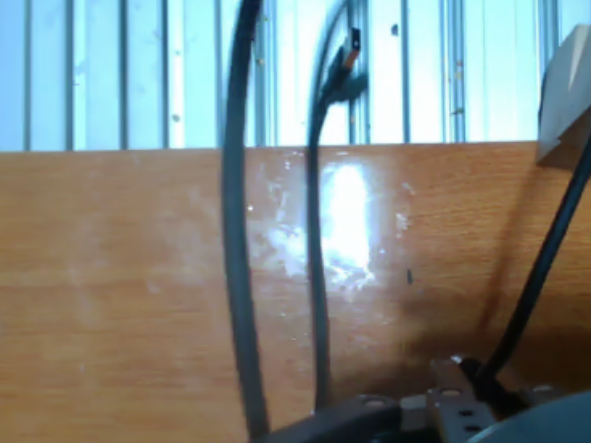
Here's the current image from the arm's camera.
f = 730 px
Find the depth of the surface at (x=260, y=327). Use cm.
About 35.9 cm
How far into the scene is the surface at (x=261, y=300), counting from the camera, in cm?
About 36.0 cm
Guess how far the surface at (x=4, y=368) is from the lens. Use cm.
About 36.9 cm
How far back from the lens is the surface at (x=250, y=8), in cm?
About 37.0 cm
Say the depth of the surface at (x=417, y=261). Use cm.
About 35.3 cm
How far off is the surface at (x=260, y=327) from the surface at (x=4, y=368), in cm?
About 12.6 cm
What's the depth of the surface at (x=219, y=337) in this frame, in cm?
About 36.0 cm
